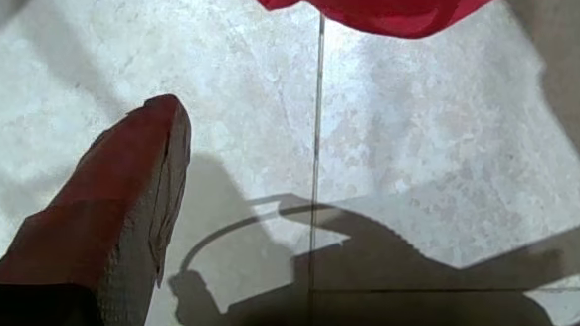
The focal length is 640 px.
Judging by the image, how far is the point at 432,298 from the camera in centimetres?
54.6

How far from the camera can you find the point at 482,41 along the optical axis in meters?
0.457

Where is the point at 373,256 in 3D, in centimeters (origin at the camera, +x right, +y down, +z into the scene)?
(7.1, 7.7, 53.0)

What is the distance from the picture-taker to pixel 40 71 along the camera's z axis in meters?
0.477

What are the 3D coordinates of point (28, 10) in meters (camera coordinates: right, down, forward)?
(-0.174, -0.104, 0.460)

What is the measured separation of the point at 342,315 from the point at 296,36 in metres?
0.244

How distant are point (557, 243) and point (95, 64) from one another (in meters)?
0.389

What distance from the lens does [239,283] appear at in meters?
0.543

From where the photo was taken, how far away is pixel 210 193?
51.2cm

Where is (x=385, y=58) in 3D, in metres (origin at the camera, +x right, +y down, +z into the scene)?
(0.071, -0.077, 0.464)

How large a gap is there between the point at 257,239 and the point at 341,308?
9.8 cm

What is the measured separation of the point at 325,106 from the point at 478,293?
214 millimetres

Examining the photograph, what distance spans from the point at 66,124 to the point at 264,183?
0.149 metres

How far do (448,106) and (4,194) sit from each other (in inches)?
13.39

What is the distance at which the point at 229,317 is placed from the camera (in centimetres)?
55.8

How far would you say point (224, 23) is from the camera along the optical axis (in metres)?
0.459

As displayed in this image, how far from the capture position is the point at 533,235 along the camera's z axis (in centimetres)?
51.8

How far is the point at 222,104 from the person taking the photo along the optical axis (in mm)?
482
